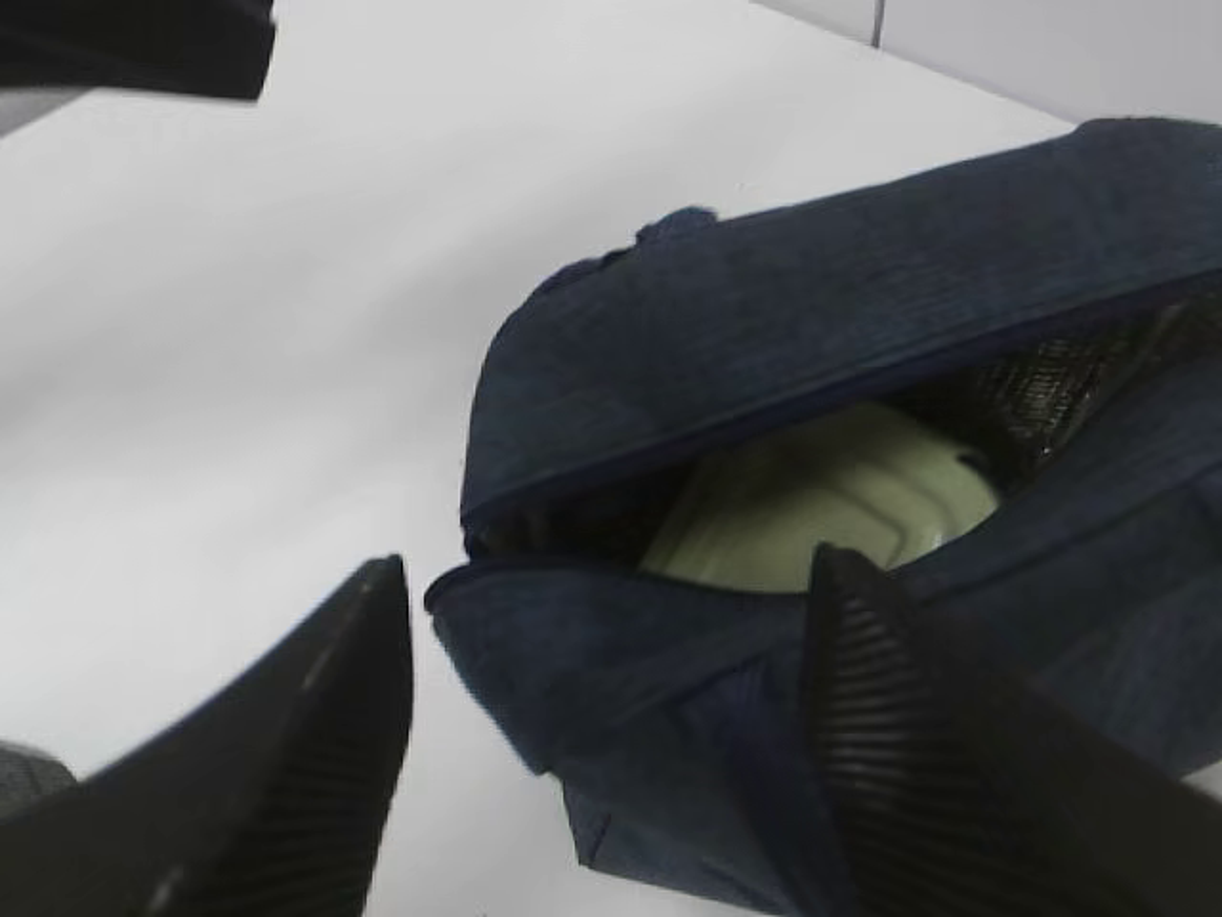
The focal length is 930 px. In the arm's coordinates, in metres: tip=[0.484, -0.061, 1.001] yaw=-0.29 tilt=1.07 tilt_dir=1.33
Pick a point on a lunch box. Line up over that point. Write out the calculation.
Lunch box: pixel (823, 499)
Going straight down, the gripper lands at: (628, 745)
Gap right in the picture ≈ 0.052 m
Gap up in the picture ≈ 0.078 m
Picture right, in the arm's axes = (cos(yaw), sin(yaw)) = (cos(-0.29), sin(-0.29)) = (0.958, -0.286)
Picture up, in the arm's axes = (-sin(yaw), cos(yaw)) = (0.286, 0.958)
Move = gap right · picture right + gap up · picture up = 0.052 · (0.958, -0.286) + 0.078 · (0.286, 0.958) = (0.072, 0.060) m
Target = tip + move = (0.484, -0.061) + (0.072, 0.060) = (0.556, -0.001) m
Distance to move = √(0.072² + 0.060²) = 0.094 m
Lined up already (within 0.02 m)? 0.094 ≥ 0.02, so no
